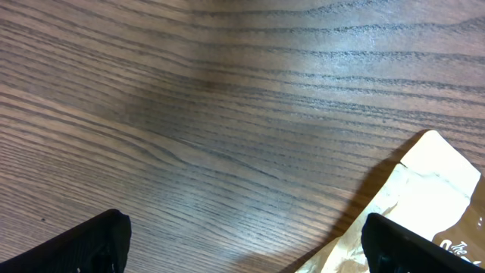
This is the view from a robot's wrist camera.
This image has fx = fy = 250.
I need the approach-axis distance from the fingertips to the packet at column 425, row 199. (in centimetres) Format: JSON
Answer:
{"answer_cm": 5.1}
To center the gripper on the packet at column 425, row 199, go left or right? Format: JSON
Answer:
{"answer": "right"}
